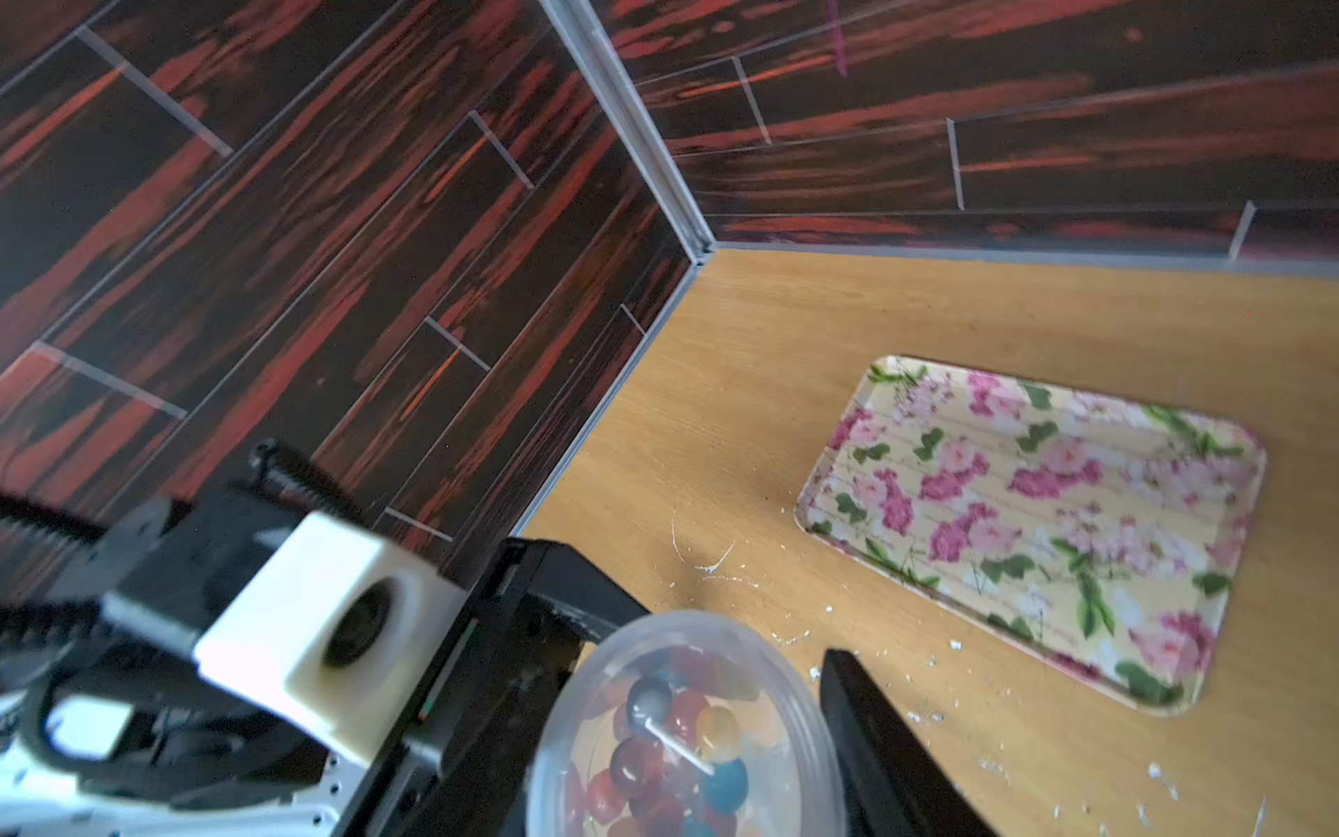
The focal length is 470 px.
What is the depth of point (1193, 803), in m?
0.277
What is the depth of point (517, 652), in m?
0.154
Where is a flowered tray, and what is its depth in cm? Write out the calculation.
Location: (1053, 507)
Opposite edges: (989, 630), (1060, 387)
Apparent span = √((1060 - 989)² + (630 - 387)²) = 253 px
True span ≈ 21.4 cm
Distance from the camera = focal length × true span / apparent span = 470 × 21.4 / 253 = 39.8 cm
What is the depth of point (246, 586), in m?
0.095
